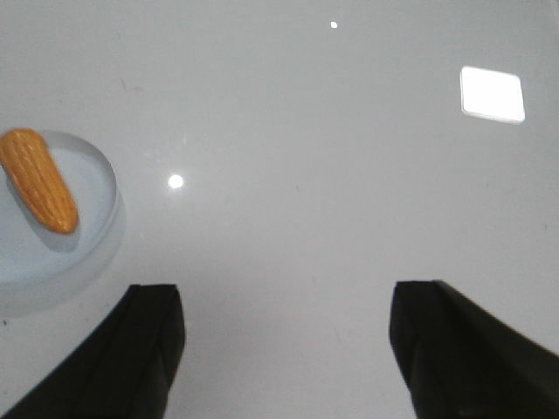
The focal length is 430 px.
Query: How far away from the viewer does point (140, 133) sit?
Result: 51.1 centimeters
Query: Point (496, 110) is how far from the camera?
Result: 58.5 centimeters
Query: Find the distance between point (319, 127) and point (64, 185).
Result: 29.8 centimeters
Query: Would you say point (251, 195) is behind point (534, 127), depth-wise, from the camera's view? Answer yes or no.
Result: no
